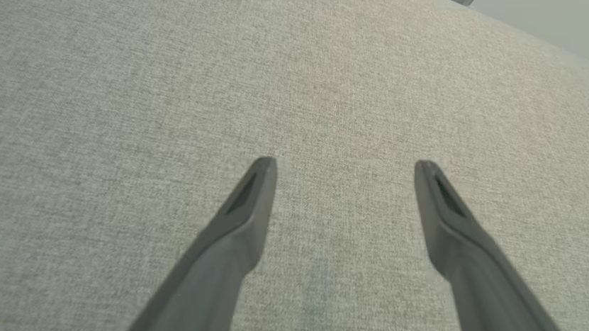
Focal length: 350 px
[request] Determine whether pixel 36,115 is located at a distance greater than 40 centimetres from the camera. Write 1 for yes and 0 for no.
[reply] 0
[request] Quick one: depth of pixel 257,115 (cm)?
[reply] 17.8
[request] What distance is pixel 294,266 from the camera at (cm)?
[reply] 14.7
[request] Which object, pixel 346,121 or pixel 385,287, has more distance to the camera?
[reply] pixel 346,121
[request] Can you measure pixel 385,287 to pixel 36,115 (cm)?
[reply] 16.5
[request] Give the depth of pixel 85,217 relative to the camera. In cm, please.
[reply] 13.7
